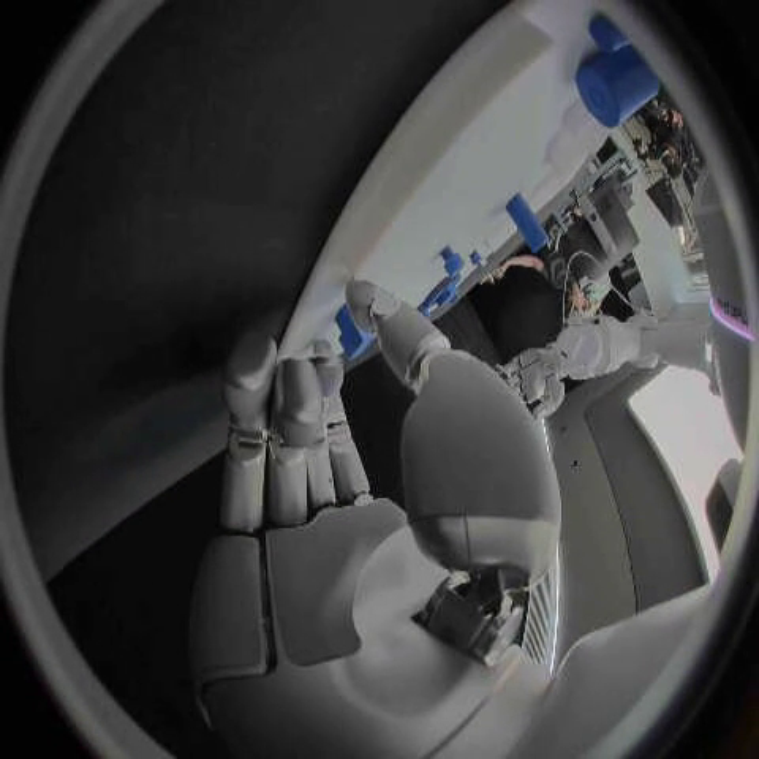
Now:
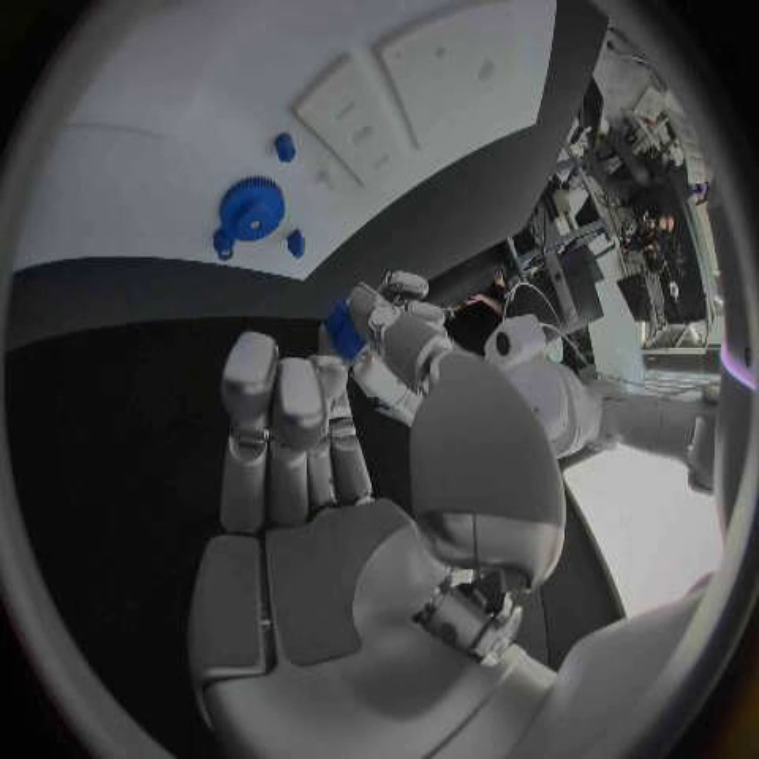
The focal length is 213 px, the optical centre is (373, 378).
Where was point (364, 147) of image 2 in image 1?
[502, 240]
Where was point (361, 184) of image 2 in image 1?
[489, 251]
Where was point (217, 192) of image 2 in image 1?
[432, 289]
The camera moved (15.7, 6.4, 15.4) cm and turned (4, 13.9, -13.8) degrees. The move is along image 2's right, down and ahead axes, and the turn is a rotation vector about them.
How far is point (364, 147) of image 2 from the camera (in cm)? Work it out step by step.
Same point in image 1: (502, 240)
Lens distortion: too large to triangulate
Estimated depth ≈ 14.6 cm
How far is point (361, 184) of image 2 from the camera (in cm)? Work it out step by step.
Same point in image 1: (489, 251)
Lens distortion: too large to triangulate
Estimated depth ≈ 19.3 cm
